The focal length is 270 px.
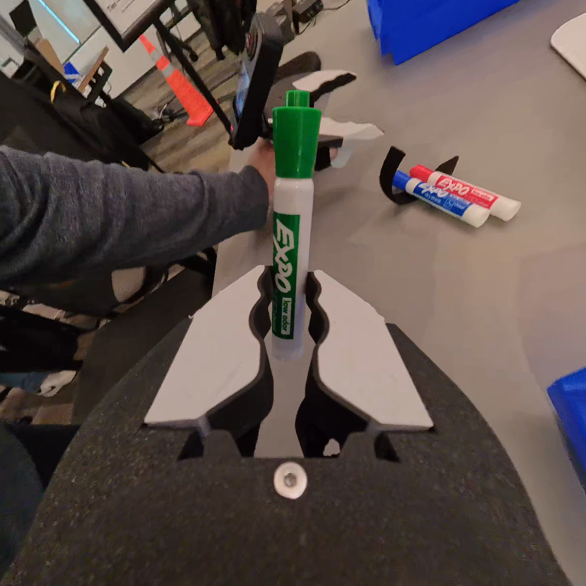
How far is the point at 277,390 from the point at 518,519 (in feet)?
0.878

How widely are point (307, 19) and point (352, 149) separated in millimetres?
798

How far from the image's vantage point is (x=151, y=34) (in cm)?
394.0

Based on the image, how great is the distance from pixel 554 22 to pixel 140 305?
99.0cm

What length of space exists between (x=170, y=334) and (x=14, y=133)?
2.606 ft

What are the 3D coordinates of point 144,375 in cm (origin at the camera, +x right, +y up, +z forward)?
(-4.0, -2.2, 7.1)

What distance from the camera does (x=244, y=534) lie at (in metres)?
0.042

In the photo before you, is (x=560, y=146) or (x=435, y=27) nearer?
(x=560, y=146)

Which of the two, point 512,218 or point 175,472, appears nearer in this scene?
point 175,472

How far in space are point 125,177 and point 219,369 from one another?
30.5 centimetres

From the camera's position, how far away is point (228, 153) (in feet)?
7.066

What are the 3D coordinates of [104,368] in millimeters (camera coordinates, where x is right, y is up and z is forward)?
(-546, -219, 763)

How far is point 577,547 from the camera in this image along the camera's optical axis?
0.166 meters

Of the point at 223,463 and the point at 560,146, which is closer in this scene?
the point at 223,463

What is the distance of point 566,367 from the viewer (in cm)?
20.4

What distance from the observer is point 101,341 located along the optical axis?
0.841 m

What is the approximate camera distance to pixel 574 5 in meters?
0.344

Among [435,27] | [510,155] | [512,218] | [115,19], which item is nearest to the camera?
[512,218]

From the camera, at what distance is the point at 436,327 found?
256mm

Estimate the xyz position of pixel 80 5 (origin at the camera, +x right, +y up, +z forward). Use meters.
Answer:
(-3.042, 4.104, 3.814)

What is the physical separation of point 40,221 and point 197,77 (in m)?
0.826

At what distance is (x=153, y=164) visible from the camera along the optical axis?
2.208 meters

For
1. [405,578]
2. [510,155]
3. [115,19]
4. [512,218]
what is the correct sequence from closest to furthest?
1. [405,578]
2. [512,218]
3. [510,155]
4. [115,19]
